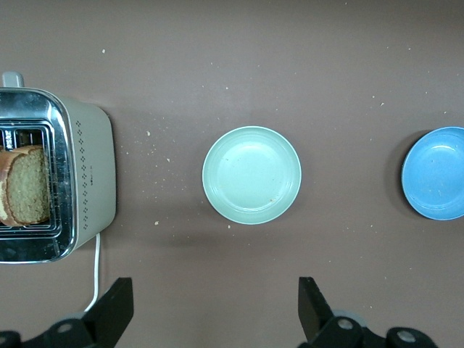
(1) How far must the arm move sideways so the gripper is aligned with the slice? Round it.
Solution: 27 cm to the left, roughly.
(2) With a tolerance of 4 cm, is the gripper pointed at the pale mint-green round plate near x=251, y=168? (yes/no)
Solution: No
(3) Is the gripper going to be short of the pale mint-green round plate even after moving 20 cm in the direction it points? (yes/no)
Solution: Yes
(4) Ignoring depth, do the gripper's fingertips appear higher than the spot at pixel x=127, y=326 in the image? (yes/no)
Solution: Yes.
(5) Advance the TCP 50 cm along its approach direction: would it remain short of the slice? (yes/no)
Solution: No
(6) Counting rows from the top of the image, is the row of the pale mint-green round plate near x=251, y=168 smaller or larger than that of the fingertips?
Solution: The row number is smaller for the pale mint-green round plate near x=251, y=168.
